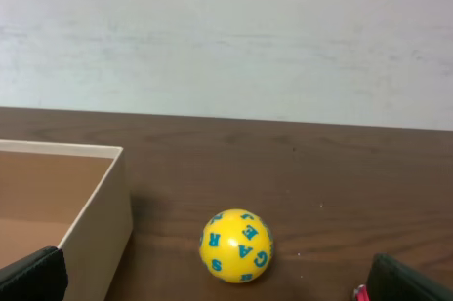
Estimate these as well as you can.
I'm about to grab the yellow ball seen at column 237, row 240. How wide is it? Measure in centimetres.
6.2
